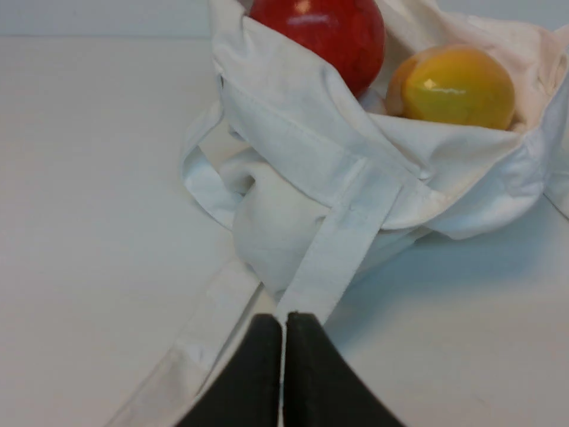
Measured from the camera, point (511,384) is 267 mm away.
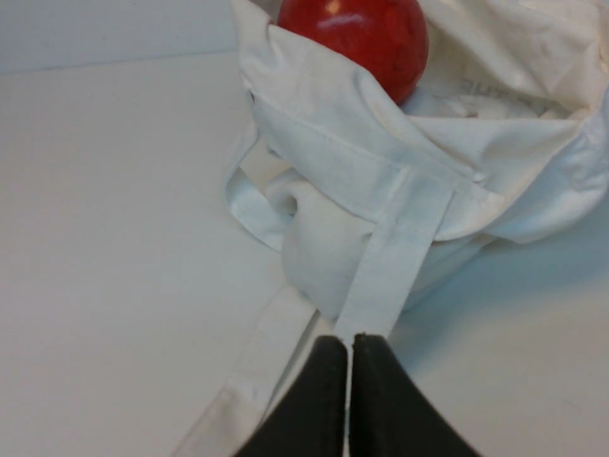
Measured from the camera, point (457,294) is 307 mm away.
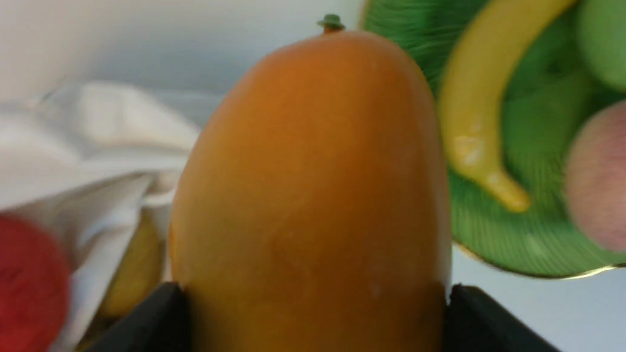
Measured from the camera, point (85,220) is 289 mm away.
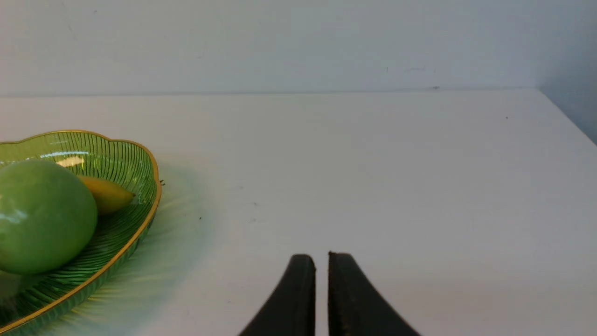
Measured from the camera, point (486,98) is 541 mm away.
